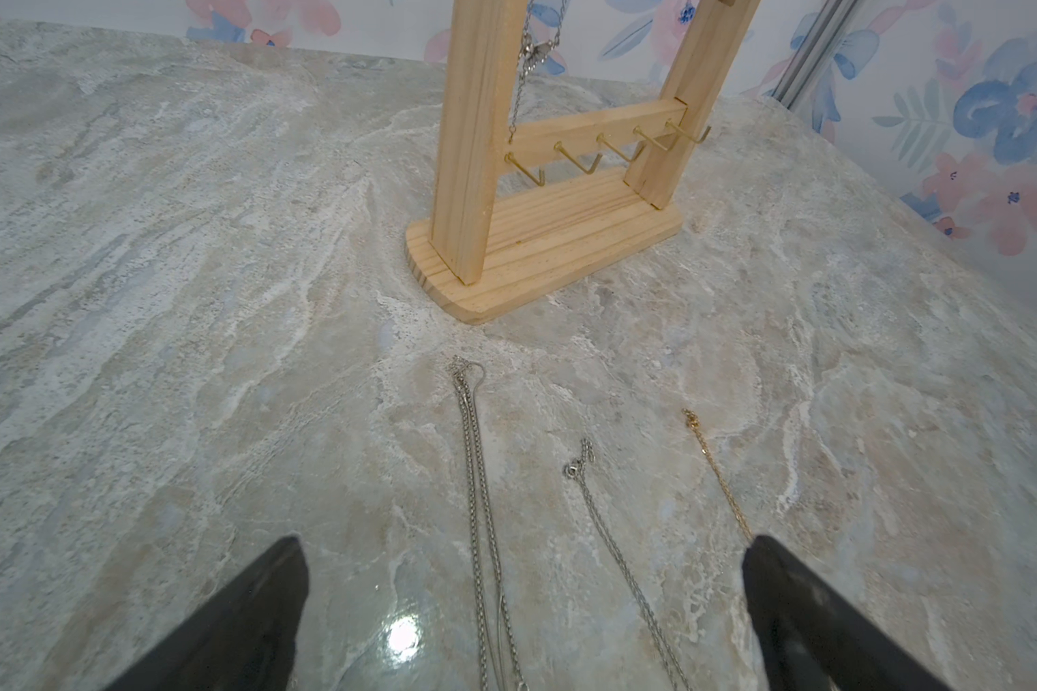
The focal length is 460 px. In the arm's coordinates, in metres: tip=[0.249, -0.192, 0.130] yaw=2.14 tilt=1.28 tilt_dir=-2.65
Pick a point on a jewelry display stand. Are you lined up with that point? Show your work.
Jewelry display stand: at (542, 247)
Where the gripper would land if lowered straight down: (455, 666)
Error right in the image: about 0.037 m
Error up in the image: about 0.232 m
Image right, in the arm's axes = (cos(yaw), sin(yaw)) = (cos(2.14), sin(2.14)) = (-0.539, 0.842)
Image up, in the arm's axes = (-sin(yaw), cos(yaw)) = (-0.842, -0.539)
Move = error right * image right + error up * image up = 0.037 * (-0.539, 0.842) + 0.232 * (-0.842, -0.539) = (-0.215, -0.094) m
Target = tip + move = (0.249, -0.192) + (-0.215, -0.094) = (0.034, -0.286) m
Length of the move = sqrt((-0.215)^2 + (-0.094)^2) = 0.235 m
Lined up (within 0.02 m)? 0.235 >= 0.02, so no
